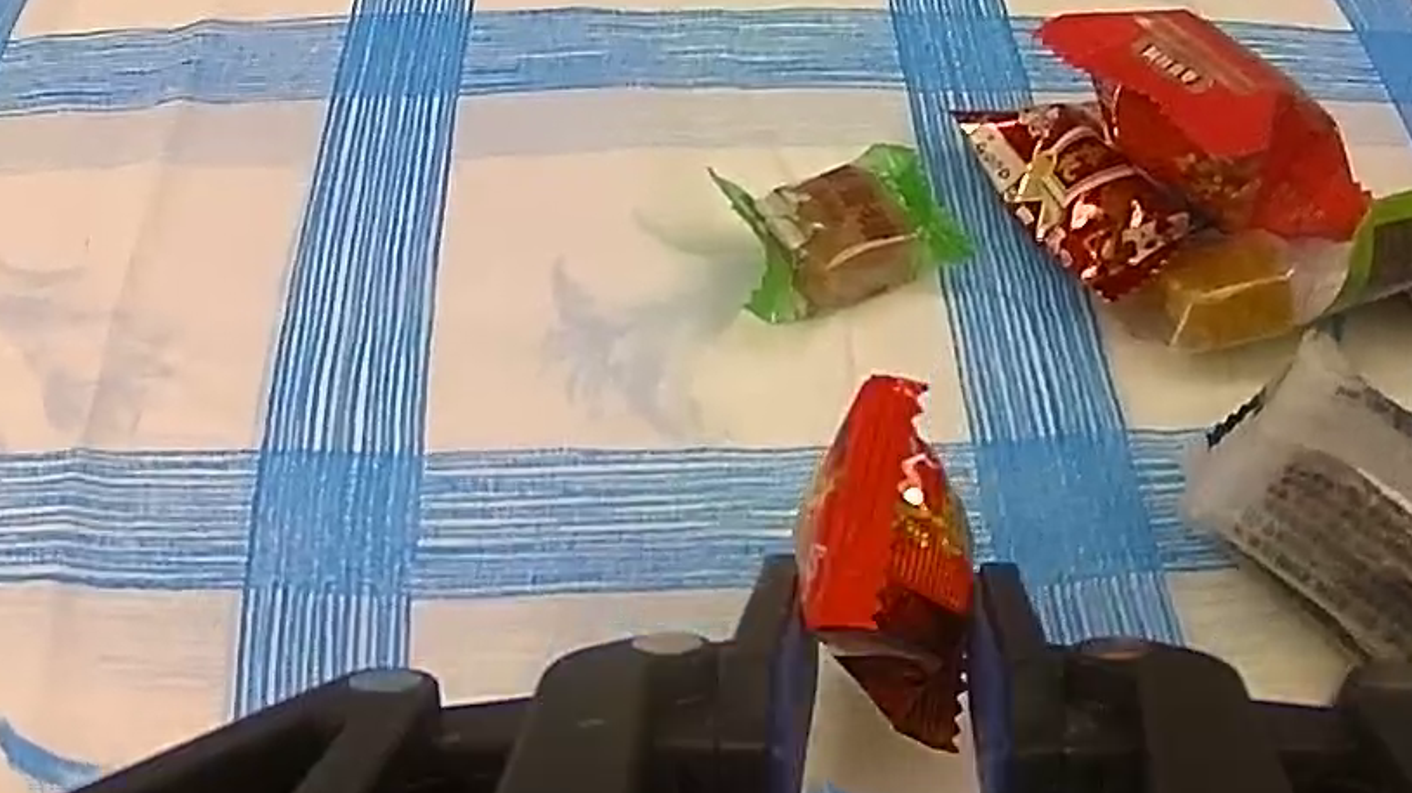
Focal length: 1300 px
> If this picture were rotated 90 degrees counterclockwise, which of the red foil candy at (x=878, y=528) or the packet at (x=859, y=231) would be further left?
the packet
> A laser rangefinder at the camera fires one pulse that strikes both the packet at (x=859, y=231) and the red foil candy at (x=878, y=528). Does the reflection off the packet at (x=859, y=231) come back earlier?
no
